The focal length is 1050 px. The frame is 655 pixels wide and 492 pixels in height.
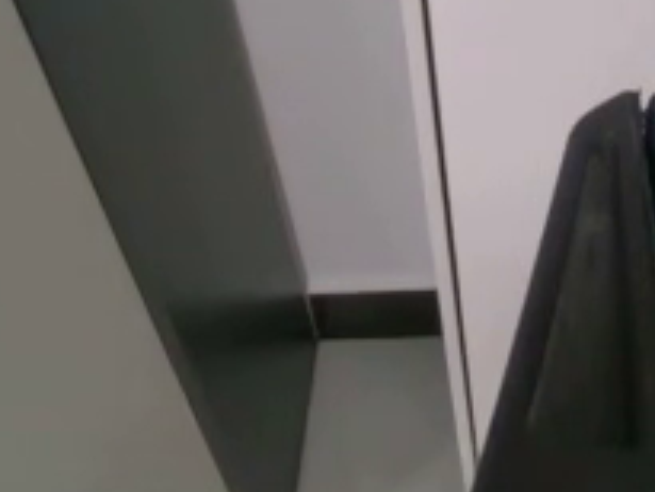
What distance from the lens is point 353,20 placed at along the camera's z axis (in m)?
0.844

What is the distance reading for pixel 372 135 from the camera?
937 mm

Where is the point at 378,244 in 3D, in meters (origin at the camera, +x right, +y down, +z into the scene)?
(0.051, -0.002, 1.052)

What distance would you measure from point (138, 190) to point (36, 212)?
0.192 ft

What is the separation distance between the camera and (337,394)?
1101mm

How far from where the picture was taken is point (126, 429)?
79.1 centimetres

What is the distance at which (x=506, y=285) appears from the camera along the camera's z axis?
62.4 cm

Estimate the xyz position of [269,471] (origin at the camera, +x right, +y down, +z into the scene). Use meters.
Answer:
(-0.045, 0.191, 0.947)

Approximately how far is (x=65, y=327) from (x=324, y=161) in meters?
0.333

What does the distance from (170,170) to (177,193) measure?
0.019 metres

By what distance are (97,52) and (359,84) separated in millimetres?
338

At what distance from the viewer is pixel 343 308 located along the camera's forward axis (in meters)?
1.123

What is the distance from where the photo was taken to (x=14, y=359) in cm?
73.5

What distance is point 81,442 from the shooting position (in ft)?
2.670

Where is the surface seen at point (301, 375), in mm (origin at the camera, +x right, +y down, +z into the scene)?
(-21, 124, 1062)

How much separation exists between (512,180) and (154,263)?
0.757 feet

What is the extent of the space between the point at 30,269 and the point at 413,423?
509 millimetres

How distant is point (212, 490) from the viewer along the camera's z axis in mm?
853
